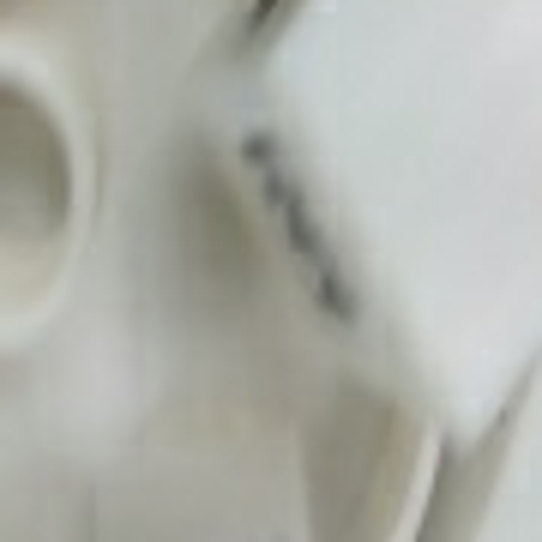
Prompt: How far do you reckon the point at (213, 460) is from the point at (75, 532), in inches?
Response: Roughly 1.4 in in a straight line.

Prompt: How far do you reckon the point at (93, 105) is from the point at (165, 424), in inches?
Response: Roughly 1.5 in in a straight line.

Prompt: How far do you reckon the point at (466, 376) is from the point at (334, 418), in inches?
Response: Roughly 3.6 in in a straight line.

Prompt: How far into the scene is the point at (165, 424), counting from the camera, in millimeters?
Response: 195 mm from the camera.

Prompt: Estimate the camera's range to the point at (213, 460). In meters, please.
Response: 0.172 m or so.

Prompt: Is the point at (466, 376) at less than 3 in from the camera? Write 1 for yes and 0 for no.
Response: 0

